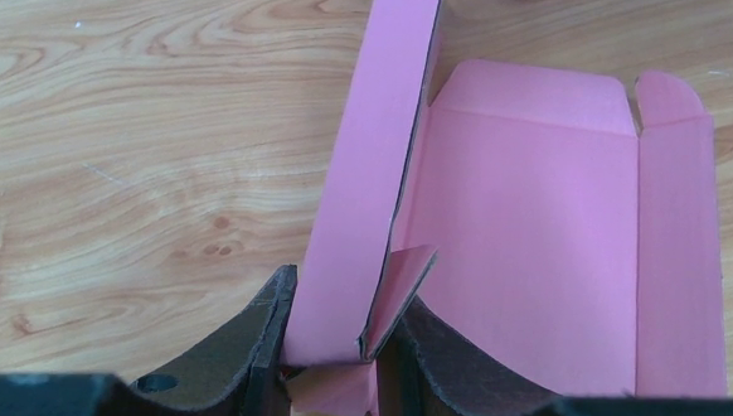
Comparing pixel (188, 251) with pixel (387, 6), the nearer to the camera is pixel (387, 6).
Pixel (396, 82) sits 11.5 cm from the camera.
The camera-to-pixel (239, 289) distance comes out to 18.9 cm.
